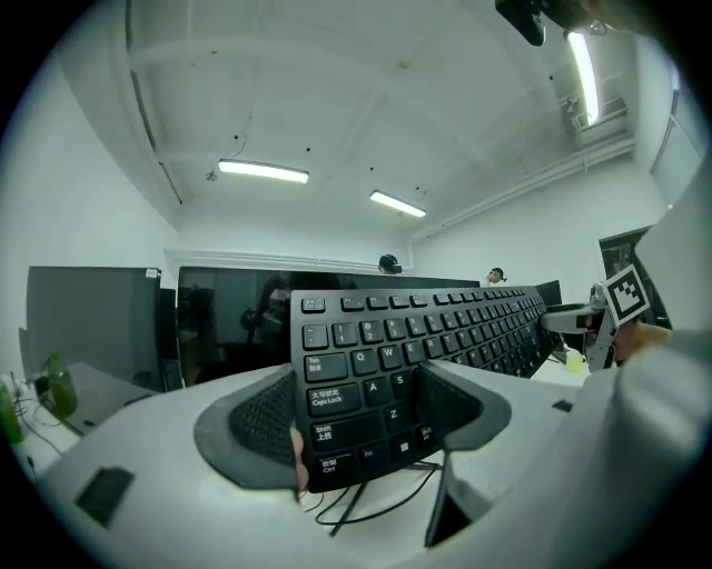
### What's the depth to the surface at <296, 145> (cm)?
197.3 centimeters.

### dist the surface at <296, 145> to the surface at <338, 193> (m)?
1.245 meters.

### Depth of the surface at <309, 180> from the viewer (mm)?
2664 millimeters.

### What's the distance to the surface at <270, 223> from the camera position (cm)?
299.4 centimeters.

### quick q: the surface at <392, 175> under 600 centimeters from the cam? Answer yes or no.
Yes.

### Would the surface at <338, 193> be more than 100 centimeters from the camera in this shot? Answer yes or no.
Yes.

